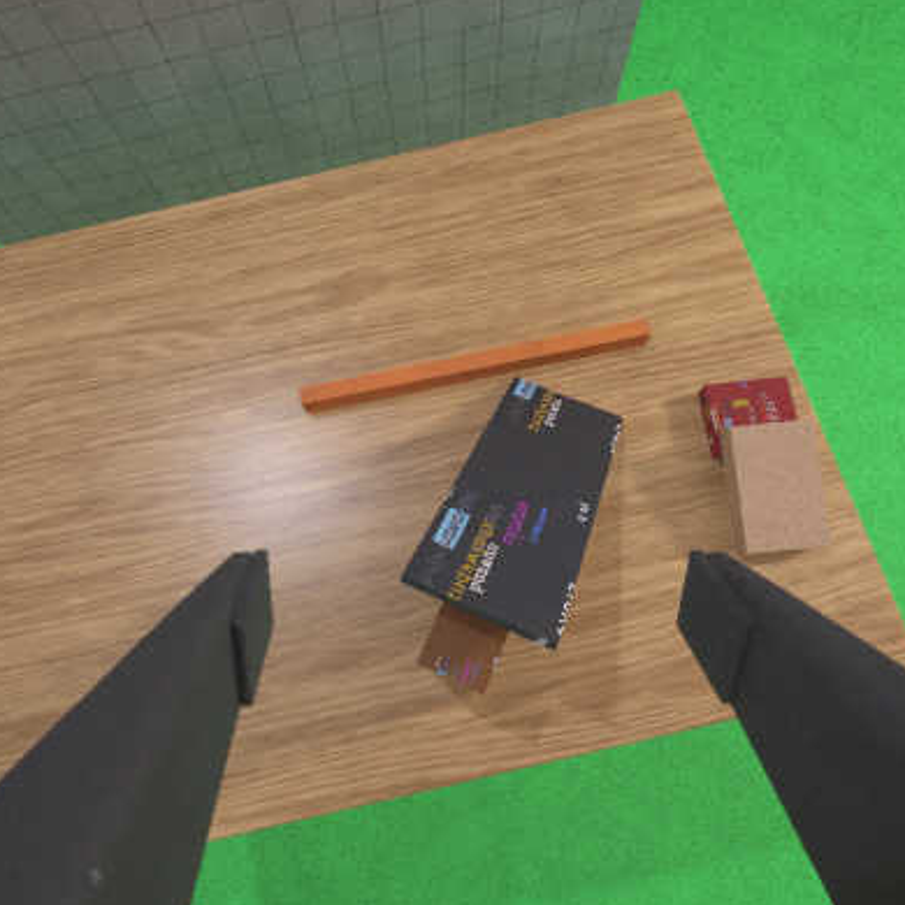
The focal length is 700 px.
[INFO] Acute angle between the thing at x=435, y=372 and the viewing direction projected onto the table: 81 deg
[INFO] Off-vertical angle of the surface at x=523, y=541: 54 deg
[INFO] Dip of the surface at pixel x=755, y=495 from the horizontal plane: 13 deg
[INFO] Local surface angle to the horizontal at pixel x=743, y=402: 0 deg
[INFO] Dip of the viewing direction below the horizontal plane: 73 deg
